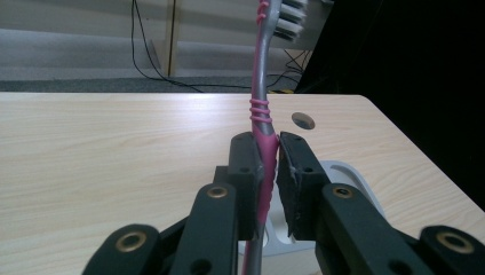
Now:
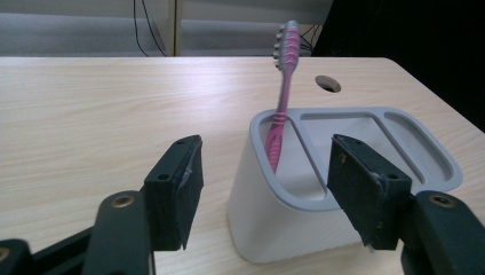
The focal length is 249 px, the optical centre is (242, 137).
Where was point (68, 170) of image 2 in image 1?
[59, 202]
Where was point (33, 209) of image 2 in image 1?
[26, 239]
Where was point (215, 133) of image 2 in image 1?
[194, 169]
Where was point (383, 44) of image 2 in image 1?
[367, 74]
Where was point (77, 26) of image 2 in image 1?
[75, 42]
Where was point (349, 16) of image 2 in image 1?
[336, 46]
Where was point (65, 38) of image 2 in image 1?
[63, 53]
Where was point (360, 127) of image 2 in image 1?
hidden
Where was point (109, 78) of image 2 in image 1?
[102, 114]
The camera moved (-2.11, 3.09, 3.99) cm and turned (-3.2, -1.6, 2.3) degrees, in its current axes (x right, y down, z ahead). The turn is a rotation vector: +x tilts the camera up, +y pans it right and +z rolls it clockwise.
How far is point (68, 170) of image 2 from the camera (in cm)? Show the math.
In image 1: (59, 202)
Lens distortion: small
Without the rotation = (59, 202) rotated by (3.2, 1.6, -2.3) degrees = (74, 193)
Parallax in y = 193 - 170 = 23 px
Pixels from centre = 193 - 137 = 56 px
Depth = (focal length * move down - pixels from centre * move ahead) / parallax = (249 * 3.09 - 56 * 3.99) / 23 = (769.41 - 223.44) / 23 = 545.97 / 23 = 23.7 cm
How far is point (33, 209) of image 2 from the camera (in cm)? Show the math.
In image 1: (26, 239)
Lens distortion: small
Without the rotation = (26, 239) rotated by (3.2, 1.6, -2.3) degrees = (46, 229)
Parallax in y = 229 - 209 = 20 px
Pixels from centre = 229 - 137 = 92 px
Depth = (focal length * move down - pixels from centre * move ahead) / parallax = (249 * 3.09 - 92 * 3.99) / 20 = (769.41 - 367.08) / 20 = 402.33 / 20 = 20.1 cm
